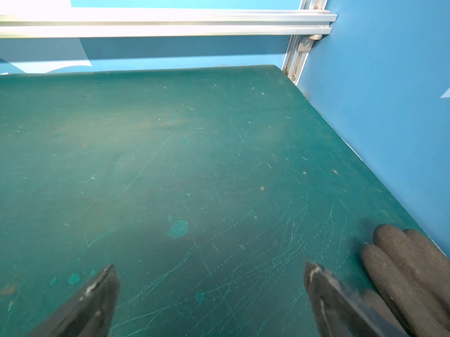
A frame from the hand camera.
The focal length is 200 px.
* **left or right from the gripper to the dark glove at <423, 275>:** Right
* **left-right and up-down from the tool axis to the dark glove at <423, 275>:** 6.5 inches right; 2.0 inches down
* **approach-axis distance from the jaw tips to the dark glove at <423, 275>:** 1.8 inches
